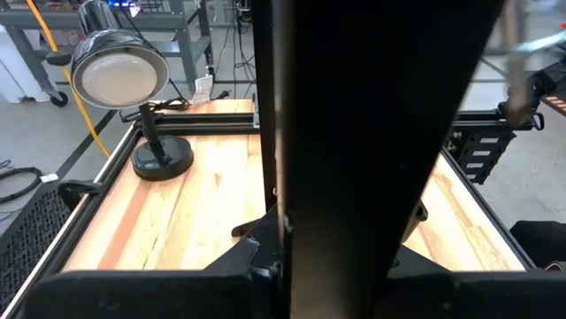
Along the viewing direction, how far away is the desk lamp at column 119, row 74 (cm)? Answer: 41.0 centimetres
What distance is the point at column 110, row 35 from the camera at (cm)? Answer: 39.8 centimetres
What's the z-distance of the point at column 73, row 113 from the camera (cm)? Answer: 246.6 centimetres
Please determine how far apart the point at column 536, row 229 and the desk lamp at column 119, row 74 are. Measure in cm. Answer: 99.9 centimetres
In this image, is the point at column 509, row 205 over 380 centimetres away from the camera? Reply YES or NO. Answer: NO
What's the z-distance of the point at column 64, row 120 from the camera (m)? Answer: 2.398 metres
